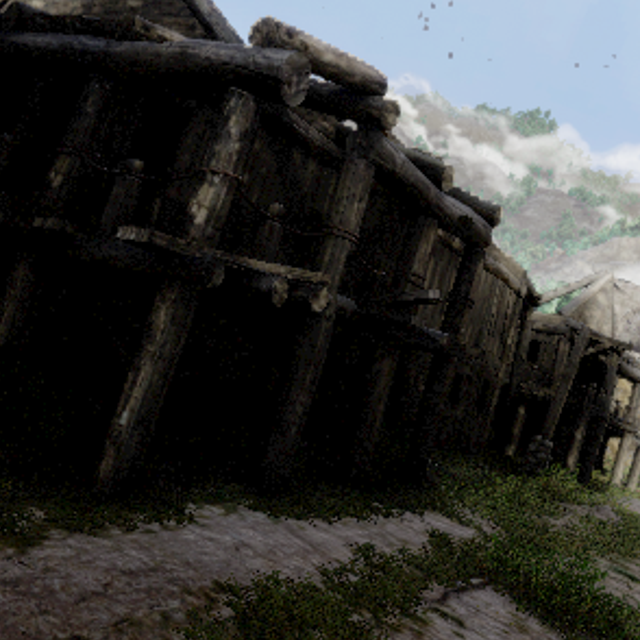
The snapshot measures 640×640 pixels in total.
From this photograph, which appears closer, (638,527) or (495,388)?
(638,527)

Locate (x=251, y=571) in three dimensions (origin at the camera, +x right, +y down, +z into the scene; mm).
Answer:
(-569, 2072, 5792)

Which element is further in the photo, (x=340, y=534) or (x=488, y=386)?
(x=488, y=386)

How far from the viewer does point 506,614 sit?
709cm

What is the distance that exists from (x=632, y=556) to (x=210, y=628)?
10721 millimetres

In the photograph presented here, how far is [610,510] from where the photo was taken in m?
18.8

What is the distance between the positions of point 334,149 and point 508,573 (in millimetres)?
7443

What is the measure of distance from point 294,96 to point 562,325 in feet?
76.4

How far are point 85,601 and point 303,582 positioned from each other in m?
2.10

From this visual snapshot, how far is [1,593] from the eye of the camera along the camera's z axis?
4.24 metres

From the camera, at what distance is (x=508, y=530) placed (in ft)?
35.3

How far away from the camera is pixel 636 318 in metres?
50.9

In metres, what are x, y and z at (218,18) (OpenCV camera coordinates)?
(-1.62, -4.82, 11.01)

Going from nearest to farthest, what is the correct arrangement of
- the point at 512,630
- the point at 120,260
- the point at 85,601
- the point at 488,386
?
the point at 85,601, the point at 512,630, the point at 120,260, the point at 488,386

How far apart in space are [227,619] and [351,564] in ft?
6.70

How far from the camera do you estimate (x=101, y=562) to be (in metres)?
4.94

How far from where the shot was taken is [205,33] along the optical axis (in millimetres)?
11078

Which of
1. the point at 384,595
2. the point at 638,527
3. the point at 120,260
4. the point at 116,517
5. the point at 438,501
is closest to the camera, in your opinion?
the point at 116,517

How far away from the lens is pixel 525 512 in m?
11.9

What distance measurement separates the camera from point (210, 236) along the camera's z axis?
7.11 m

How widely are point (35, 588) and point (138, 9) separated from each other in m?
10.6

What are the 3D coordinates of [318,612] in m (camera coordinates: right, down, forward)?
(-0.01, 2.30, 5.52)

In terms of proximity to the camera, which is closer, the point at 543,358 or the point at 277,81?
the point at 277,81
